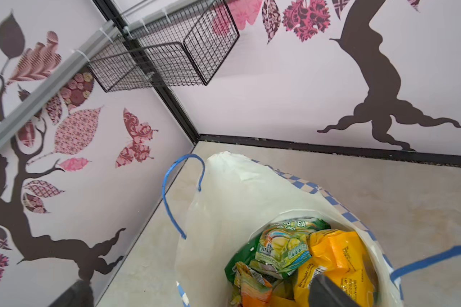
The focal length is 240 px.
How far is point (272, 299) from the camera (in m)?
0.414
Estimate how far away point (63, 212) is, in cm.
63.4
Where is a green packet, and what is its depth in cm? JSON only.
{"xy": [283, 253], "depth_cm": 44.7}
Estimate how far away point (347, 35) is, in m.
0.443
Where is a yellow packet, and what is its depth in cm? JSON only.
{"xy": [338, 259], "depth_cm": 36.3}
